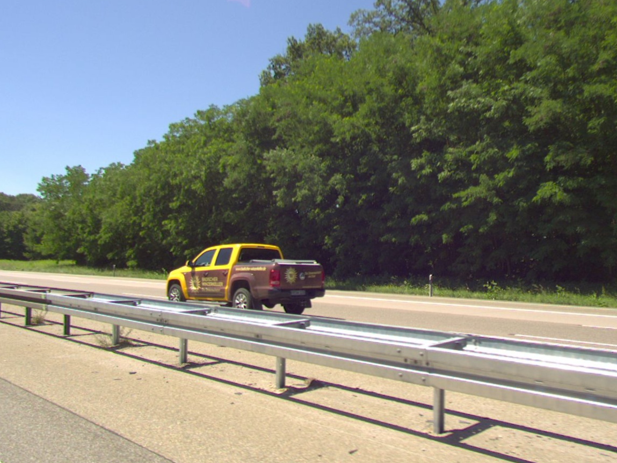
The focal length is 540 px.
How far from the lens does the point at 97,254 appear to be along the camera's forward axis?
66770 mm

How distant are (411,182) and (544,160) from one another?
719 cm

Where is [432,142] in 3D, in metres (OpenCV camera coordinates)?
(7.63, -5.35, 32.49)

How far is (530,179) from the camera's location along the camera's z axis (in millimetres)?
25600

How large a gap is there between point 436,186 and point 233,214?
18.3 metres

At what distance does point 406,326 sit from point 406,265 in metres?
1.53

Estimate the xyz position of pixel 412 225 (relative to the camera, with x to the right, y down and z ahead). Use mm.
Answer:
(6380, -338, 32209)

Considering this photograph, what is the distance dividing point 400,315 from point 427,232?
1999cm

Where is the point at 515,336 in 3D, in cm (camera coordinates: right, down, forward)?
(415, 204, 1037)

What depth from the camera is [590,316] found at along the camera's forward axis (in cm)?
1562

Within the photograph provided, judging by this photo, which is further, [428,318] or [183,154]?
[183,154]

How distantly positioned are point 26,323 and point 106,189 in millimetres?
56253

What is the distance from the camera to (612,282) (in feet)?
83.8

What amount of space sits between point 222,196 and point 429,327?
33849 millimetres

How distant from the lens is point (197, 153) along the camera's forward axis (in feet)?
139

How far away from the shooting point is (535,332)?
430 inches

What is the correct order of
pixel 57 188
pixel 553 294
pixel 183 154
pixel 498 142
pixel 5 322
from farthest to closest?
pixel 57 188 > pixel 183 154 > pixel 498 142 > pixel 553 294 > pixel 5 322

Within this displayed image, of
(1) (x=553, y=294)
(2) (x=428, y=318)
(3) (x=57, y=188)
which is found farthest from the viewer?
(3) (x=57, y=188)

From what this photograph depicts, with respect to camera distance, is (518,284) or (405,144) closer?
(518,284)

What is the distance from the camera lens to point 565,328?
39.0ft

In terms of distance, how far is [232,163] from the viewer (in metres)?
40.6

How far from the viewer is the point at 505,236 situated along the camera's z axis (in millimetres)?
30100
